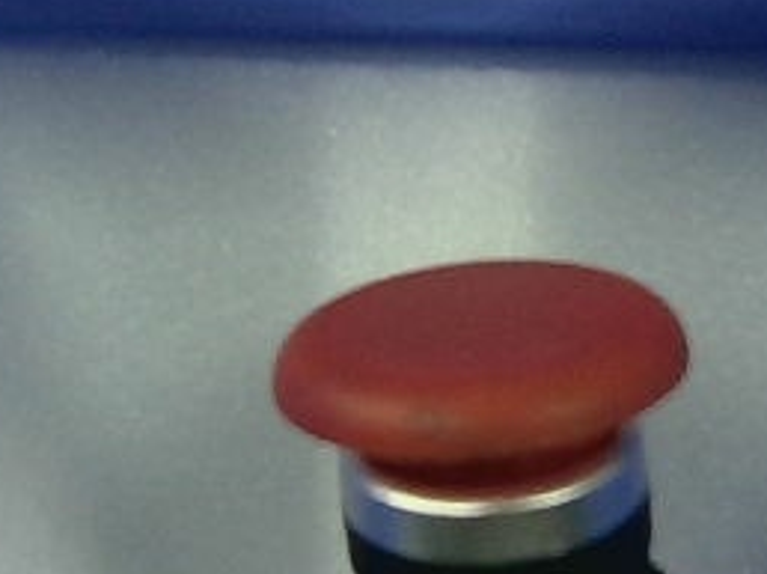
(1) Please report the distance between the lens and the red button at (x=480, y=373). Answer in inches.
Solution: 5.1 inches
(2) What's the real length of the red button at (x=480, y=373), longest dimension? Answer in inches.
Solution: 1.6 inches
